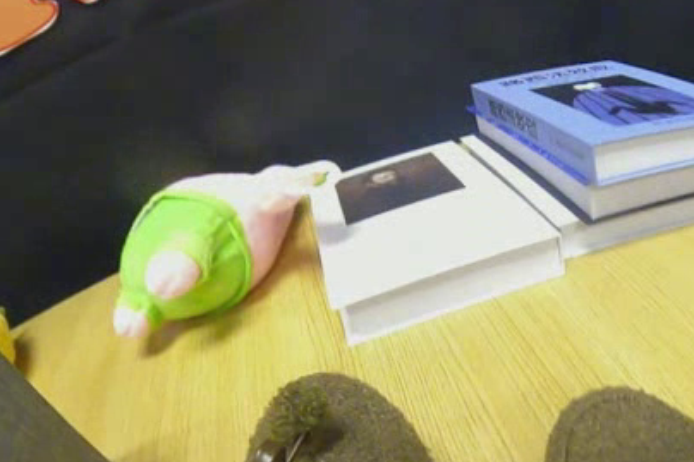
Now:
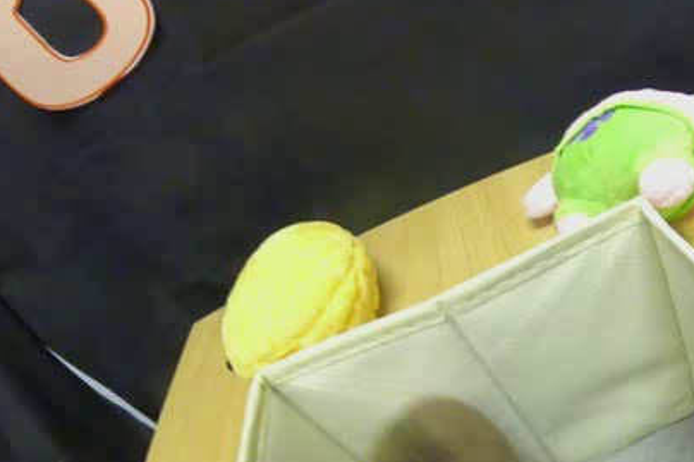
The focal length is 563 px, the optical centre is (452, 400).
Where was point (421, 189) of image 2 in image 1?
[94, 266]
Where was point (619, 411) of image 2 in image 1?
out of view
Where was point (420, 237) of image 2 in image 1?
[71, 315]
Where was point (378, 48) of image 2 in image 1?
[63, 131]
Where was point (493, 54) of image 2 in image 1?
[158, 134]
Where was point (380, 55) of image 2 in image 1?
[64, 138]
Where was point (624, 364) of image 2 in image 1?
hidden
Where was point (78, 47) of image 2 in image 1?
out of view
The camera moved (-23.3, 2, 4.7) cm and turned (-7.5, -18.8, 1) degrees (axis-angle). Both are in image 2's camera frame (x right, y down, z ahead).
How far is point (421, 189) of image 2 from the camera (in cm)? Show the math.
In image 1: (94, 266)
Lens distortion: too large to triangulate
Depth by eye ~ 70.1 cm
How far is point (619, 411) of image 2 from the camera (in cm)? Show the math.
In image 1: out of view, so can't triangulate
Depth by eye ~ 29.4 cm
